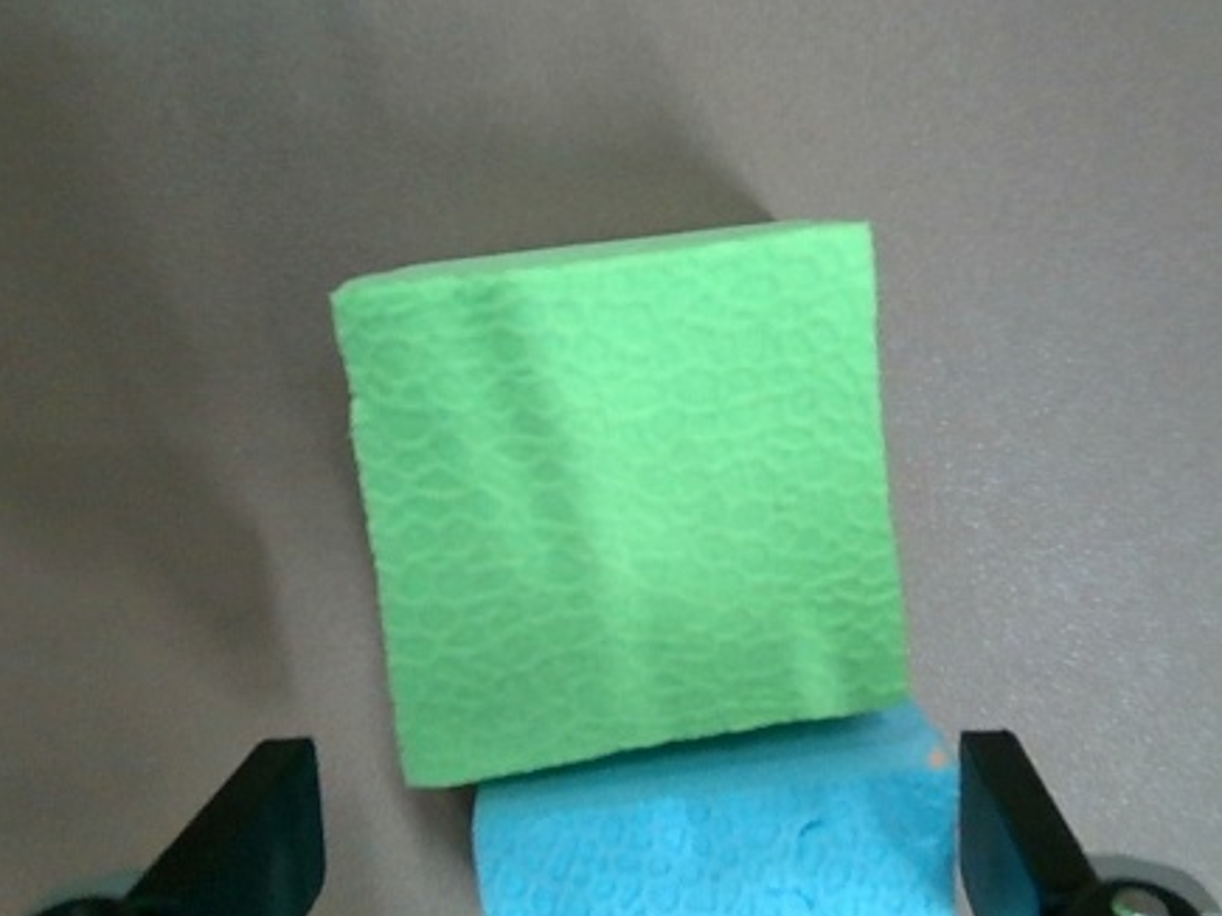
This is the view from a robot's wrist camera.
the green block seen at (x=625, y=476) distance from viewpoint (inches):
5
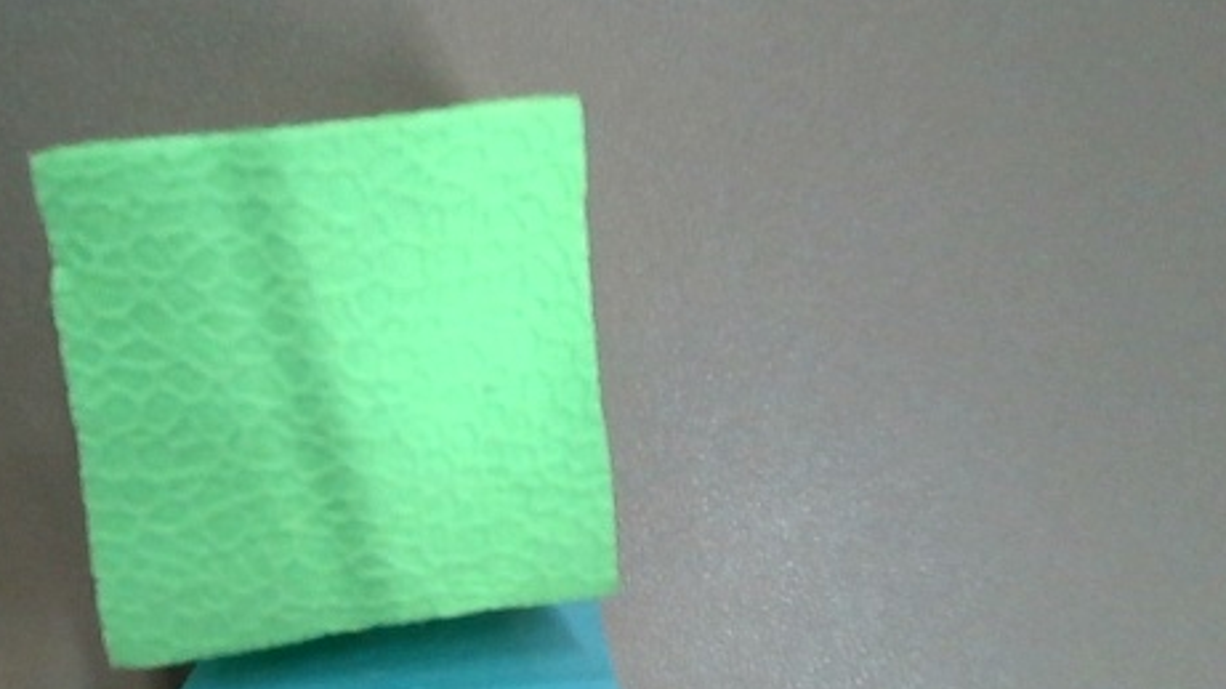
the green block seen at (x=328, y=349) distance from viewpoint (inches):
5
